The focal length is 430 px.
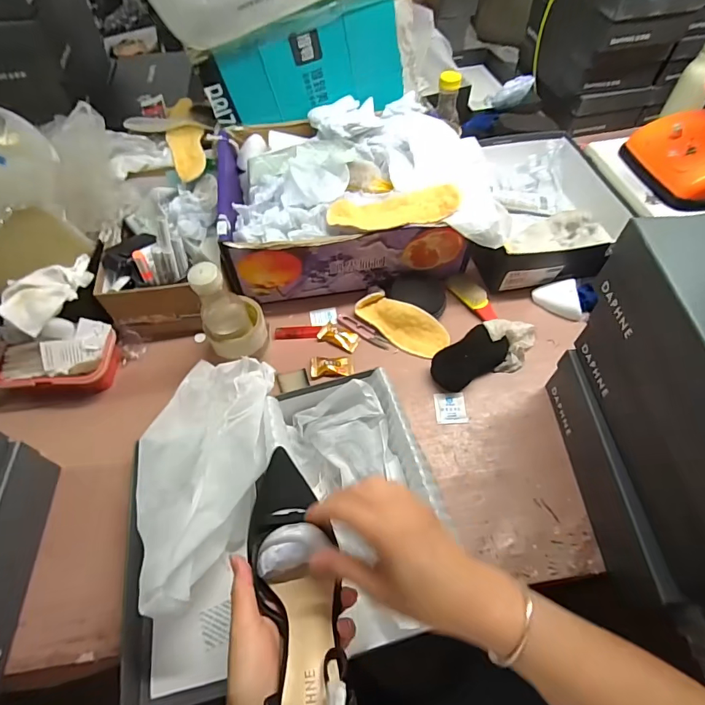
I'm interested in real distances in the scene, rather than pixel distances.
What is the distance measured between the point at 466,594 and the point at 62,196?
742 millimetres

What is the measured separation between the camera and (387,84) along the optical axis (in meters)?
0.759

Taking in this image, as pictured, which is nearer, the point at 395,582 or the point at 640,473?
the point at 395,582

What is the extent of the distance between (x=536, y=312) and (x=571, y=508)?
1.058 feet

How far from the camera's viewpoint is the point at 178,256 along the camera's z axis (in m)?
0.630

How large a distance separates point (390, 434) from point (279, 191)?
436 mm

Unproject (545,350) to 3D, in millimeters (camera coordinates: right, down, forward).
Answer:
(310, -2, 688)

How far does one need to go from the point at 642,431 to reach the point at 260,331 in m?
0.487

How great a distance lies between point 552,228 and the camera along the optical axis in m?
0.774

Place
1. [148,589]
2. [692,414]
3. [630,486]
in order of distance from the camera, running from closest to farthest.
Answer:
[692,414] → [148,589] → [630,486]

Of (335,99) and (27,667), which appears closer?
(27,667)

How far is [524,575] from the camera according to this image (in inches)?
20.36

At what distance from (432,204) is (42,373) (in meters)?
0.623

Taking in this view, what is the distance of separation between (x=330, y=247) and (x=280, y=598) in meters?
0.462

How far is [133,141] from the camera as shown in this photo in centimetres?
74.7

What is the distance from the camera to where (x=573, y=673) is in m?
0.300

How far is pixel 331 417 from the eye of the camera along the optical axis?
0.544 m

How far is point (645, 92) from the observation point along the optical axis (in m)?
0.939

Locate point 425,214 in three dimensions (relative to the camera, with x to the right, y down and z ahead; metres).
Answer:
(0.111, -0.209, 0.646)

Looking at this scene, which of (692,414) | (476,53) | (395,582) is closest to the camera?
(395,582)

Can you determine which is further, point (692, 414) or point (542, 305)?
point (542, 305)

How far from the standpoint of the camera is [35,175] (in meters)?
0.612

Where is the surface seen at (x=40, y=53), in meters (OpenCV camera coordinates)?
(-0.545, -0.523, 0.750)
